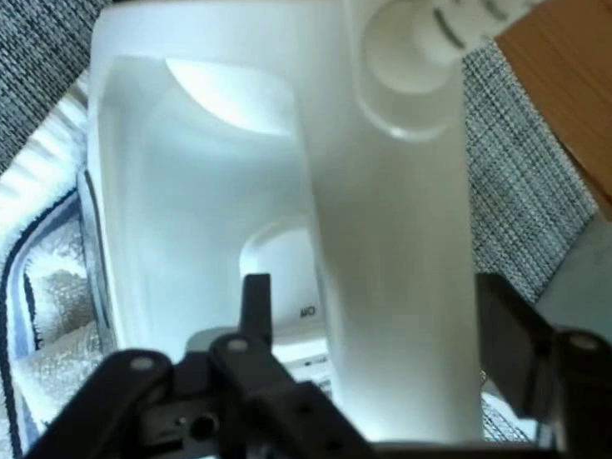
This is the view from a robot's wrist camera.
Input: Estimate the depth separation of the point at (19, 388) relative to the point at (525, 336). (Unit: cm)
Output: Looks like 8.3 cm.
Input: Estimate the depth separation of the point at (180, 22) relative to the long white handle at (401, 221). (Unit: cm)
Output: Looks like 2.3 cm.
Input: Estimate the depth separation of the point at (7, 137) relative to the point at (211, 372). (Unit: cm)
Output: Looks like 10.6 cm.
